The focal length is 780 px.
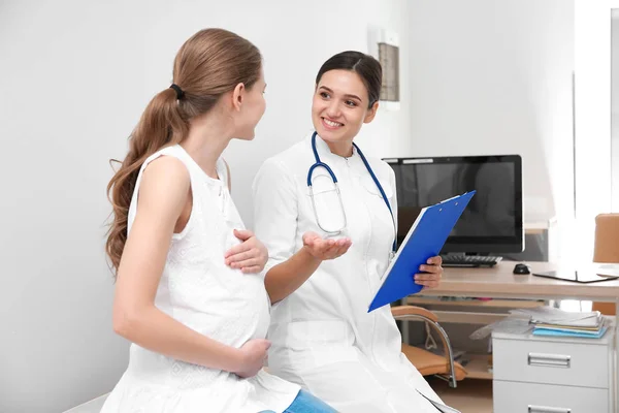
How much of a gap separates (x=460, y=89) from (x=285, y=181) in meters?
2.80

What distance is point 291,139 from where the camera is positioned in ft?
9.76

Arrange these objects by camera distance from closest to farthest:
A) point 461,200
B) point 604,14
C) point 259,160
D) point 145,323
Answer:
point 145,323 < point 461,200 < point 259,160 < point 604,14

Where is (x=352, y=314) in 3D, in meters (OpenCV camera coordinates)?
(0.11, 0.27, 1.98)

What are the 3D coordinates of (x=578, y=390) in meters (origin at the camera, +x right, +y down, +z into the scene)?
(0.92, 0.63, 2.67)

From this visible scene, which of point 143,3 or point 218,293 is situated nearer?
point 218,293

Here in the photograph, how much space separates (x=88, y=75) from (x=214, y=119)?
1.88 ft

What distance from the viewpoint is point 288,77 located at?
9.63 ft

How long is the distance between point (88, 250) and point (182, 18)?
30.8 inches

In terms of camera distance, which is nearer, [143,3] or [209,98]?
[209,98]

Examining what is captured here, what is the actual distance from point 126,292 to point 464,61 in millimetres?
3641

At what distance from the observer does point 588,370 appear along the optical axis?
8.70 feet

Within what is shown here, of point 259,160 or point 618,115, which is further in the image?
point 618,115

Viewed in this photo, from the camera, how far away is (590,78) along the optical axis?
4.75 m

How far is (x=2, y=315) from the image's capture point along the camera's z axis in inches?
66.4

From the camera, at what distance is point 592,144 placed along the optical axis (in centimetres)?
474

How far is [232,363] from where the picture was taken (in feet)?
4.43

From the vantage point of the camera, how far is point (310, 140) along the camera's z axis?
211 cm

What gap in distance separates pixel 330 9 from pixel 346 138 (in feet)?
4.41

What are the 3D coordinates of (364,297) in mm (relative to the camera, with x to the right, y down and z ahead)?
(141, 234, 1996)

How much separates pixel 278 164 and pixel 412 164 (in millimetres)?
1414

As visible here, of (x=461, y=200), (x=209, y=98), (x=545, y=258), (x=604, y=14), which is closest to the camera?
(x=209, y=98)

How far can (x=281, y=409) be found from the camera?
1404 mm
